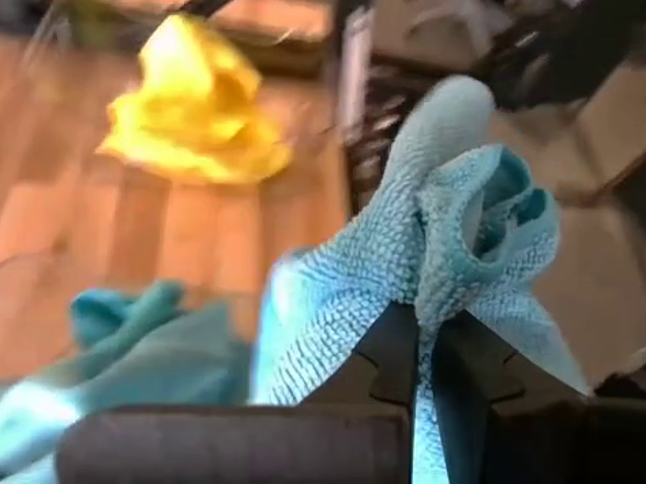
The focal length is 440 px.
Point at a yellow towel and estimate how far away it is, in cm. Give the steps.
Position in the image: (194, 131)
Opposite edges: (142, 83), (283, 135)
Span in pixels = sqrt((283 - 142)^2 + (135 - 83)^2) = 150 px
Actual span: about 14.7 cm
Depth = focal length * actual span / span in pixels = 440 * 14.7 / 150 = 43.1 cm
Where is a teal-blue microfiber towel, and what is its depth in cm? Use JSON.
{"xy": [160, 356], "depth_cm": 26.0}
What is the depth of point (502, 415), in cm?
5.6
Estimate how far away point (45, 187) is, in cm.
41.0
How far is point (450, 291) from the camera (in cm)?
9.2
